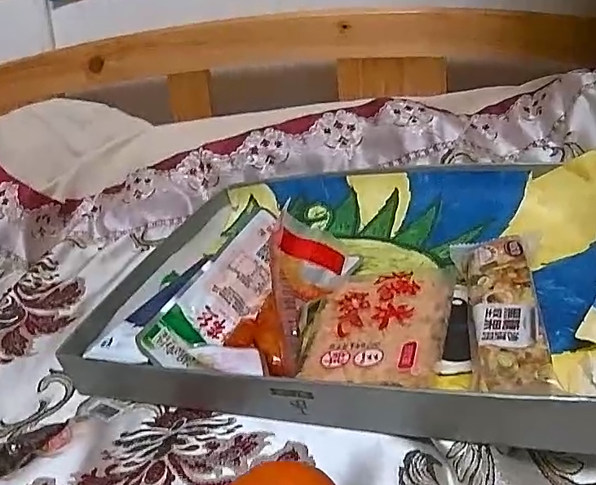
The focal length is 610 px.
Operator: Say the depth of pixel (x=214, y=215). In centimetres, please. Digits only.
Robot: 55.4
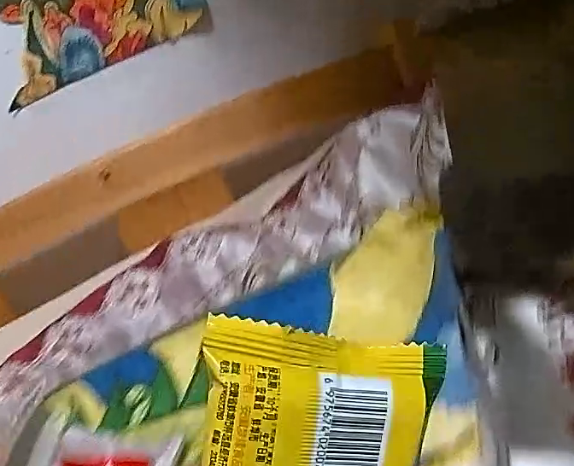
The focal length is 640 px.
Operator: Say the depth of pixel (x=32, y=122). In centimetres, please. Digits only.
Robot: 65.6
